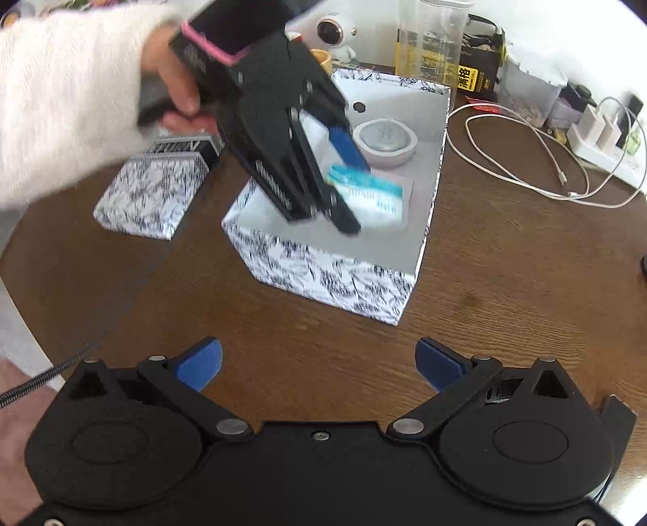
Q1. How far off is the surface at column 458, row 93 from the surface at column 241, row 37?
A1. Close to 50.2 cm.

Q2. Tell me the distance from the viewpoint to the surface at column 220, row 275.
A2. The depth is 32.3 cm.

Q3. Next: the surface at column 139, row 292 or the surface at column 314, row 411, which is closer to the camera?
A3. I'd say the surface at column 314, row 411.

